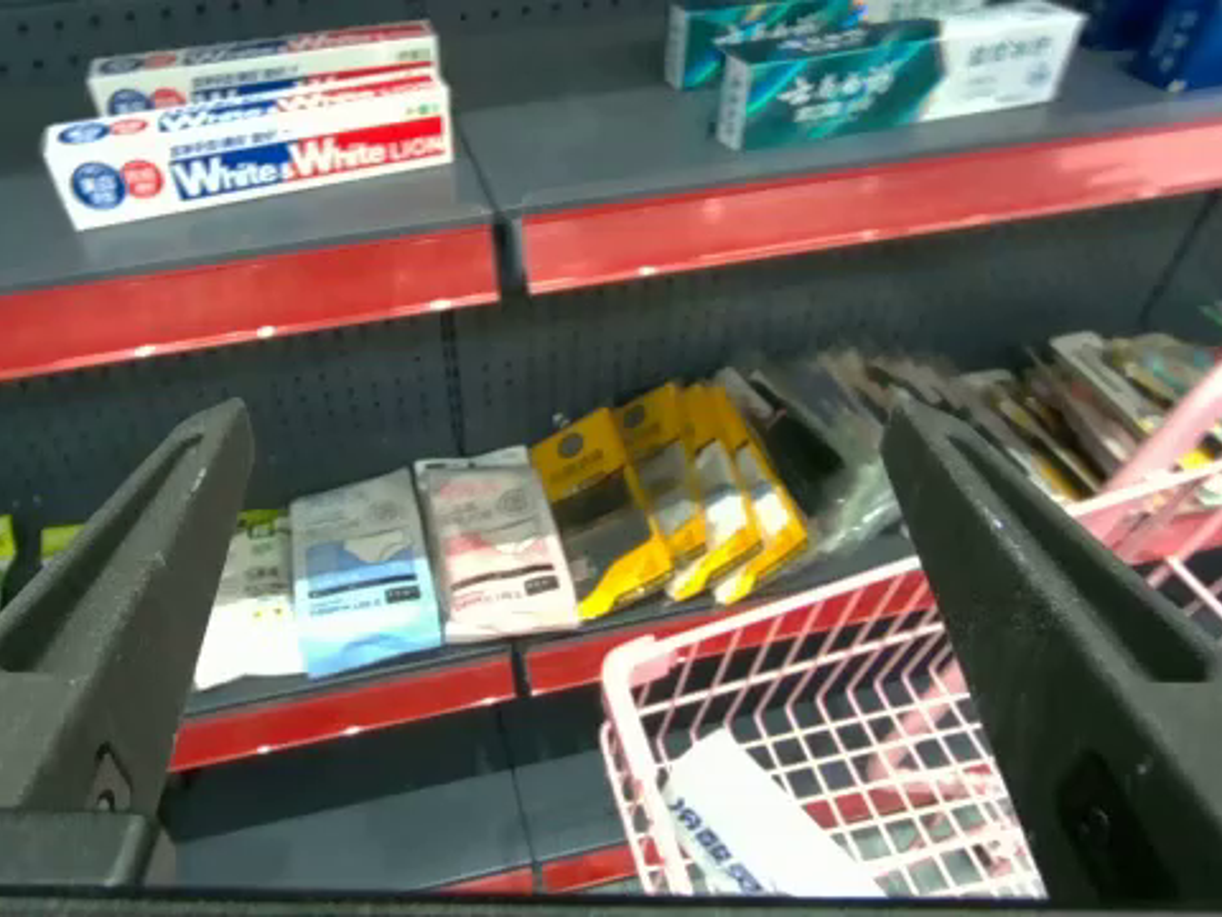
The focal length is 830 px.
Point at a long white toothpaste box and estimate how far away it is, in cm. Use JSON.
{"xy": [154, 164], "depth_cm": 43.5}
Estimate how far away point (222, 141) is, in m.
0.44
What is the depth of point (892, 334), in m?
0.95
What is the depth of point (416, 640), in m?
0.72
